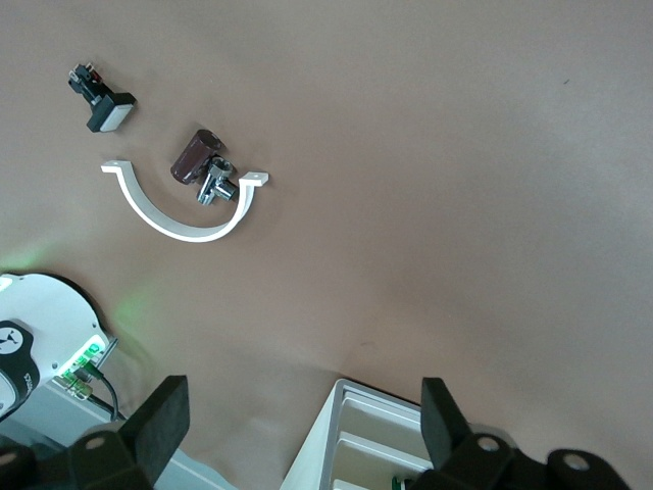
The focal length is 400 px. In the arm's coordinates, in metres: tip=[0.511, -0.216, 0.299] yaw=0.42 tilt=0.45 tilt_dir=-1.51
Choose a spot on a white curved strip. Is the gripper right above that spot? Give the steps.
White curved strip: at (146, 209)
Where the gripper would land: (365, 170)
Gap right in the image: about -0.270 m
Gap up in the image: about -0.058 m
Image right, in the arm's axes = (cos(yaw), sin(yaw)) = (cos(0.42), sin(0.42)) = (0.913, 0.408)
Image up, in the arm's axes = (-sin(yaw), cos(yaw)) = (-0.408, 0.913)
Move = gap right * image right + gap up * image up = -0.270 * (0.913, 0.408) + (-0.058) * (-0.408, 0.913) = (-0.223, -0.163) m
Target = tip + move = (0.511, -0.216) + (-0.223, -0.163) = (0.288, -0.379) m
Length of the move = sqrt((-0.223)^2 + (-0.163)^2) = 0.276 m
Lined up (within 0.02 m)? 0.276 >= 0.02, so no
